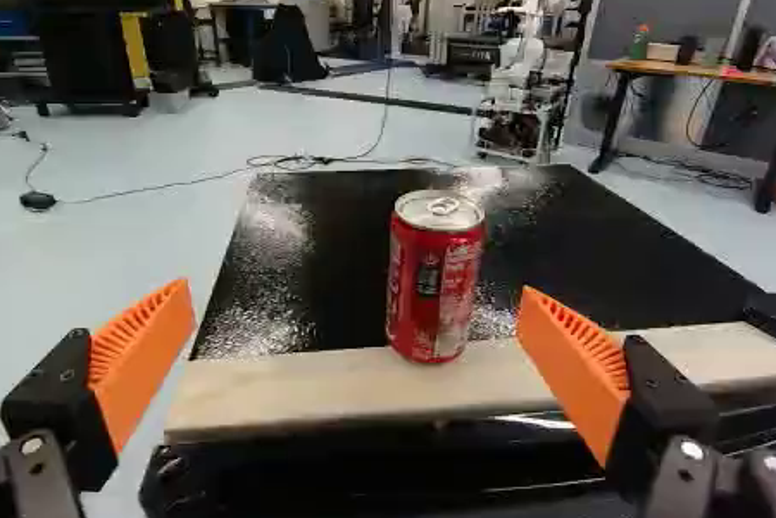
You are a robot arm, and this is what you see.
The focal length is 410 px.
| the red can span across | 52 millimetres |
| the red can span | 110 millimetres |
| lens-to-pale strip distance | 250 millimetres |
| direct distance the pale strip–the red can | 111 millimetres |
